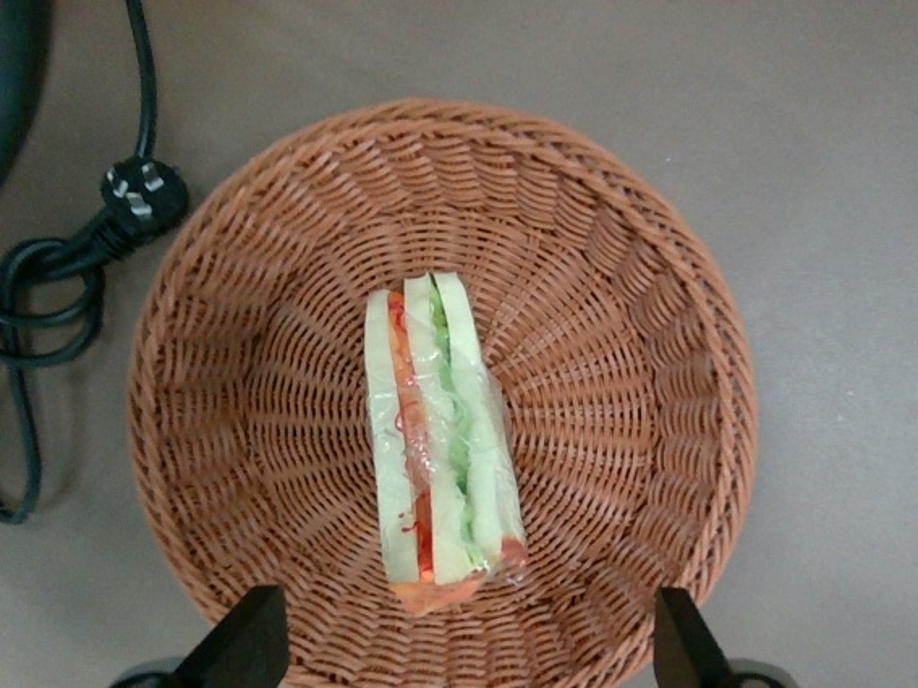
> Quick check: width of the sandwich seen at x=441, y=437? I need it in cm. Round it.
About 5 cm.
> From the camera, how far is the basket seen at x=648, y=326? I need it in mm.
About 305 mm.
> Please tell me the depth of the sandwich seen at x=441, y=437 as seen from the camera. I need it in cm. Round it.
About 24 cm.
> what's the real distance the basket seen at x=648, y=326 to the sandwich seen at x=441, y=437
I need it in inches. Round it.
About 5 in.
